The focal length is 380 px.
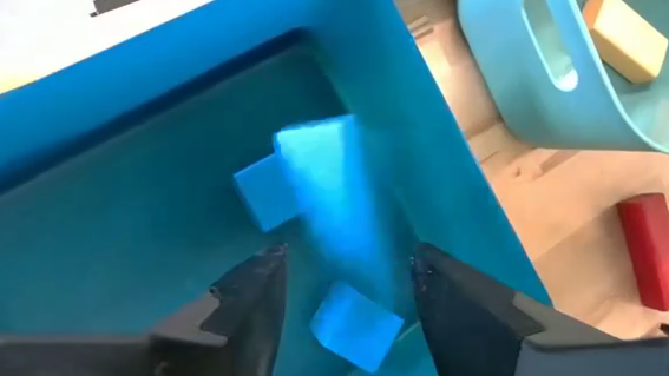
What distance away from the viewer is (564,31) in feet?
0.544

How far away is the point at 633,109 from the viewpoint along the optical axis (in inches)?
10.33

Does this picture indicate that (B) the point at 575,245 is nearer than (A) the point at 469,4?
No

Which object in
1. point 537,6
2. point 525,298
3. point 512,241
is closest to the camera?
point 525,298

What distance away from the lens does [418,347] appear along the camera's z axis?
204 millimetres

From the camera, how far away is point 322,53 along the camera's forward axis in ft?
0.657

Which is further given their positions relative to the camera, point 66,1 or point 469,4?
point 469,4

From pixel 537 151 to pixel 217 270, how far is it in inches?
8.15

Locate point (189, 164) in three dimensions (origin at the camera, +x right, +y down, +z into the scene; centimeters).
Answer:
(-7.1, -1.1, 18.5)

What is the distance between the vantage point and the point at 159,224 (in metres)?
0.180

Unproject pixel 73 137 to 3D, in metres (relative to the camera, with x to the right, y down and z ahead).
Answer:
(-0.112, -0.022, 0.160)

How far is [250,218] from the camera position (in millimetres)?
192

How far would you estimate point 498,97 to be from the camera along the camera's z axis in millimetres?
229

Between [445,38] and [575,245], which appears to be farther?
[575,245]

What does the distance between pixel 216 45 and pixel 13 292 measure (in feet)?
0.462

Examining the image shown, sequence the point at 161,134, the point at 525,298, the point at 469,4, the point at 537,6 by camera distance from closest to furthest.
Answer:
the point at 525,298 → the point at 161,134 → the point at 469,4 → the point at 537,6

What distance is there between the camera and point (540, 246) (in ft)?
0.801

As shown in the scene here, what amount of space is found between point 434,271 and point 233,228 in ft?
0.407

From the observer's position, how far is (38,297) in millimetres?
164

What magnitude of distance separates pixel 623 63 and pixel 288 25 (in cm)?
22.4

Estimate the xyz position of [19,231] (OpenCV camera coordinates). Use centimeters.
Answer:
(-14.0, 1.9, 16.3)

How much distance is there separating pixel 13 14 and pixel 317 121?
0.502ft

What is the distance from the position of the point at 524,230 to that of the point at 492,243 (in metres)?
0.085
